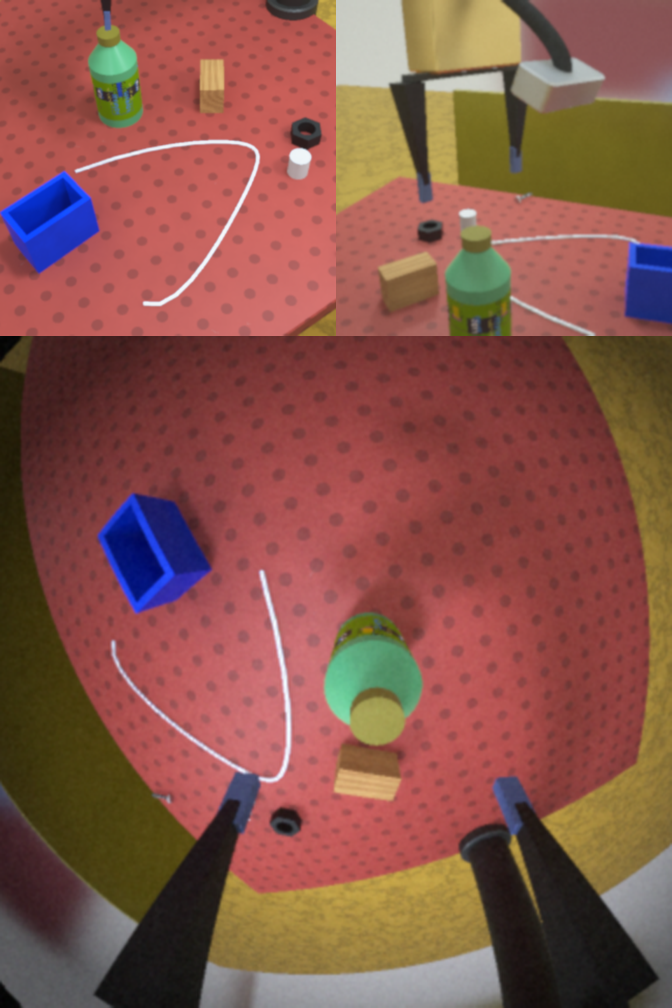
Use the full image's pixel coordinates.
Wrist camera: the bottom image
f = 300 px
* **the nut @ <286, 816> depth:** 15 inches
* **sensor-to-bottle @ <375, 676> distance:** 7 inches
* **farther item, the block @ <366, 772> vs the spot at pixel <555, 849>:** The block @ <366, 772>
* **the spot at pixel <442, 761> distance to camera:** 13 inches
